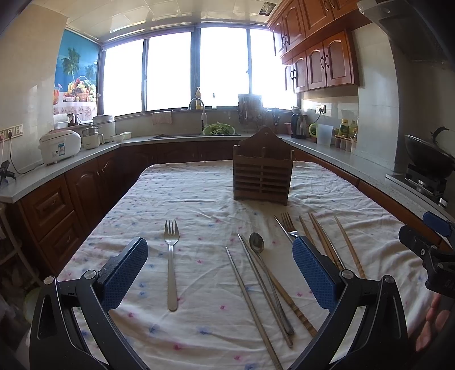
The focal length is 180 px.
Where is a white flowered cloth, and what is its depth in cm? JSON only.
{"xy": [212, 332], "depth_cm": 14.6}
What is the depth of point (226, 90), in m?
1.882
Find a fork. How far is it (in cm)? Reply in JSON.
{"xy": [171, 234], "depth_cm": 31.8}
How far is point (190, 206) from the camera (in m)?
0.420
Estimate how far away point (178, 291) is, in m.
0.199
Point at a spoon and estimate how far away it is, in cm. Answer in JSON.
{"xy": [256, 242], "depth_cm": 27.3}
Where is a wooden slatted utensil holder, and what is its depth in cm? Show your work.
Location: (263, 162)
Endpoints: (233, 161), (292, 168)
Size in the image = √((292 − 233)² + (168 − 161)²) = 59 px
Actual size ≈ 14.4 cm
Depth = focal length × actual size / size in the image = 180 × 14.4 / 59 = 43.9 cm
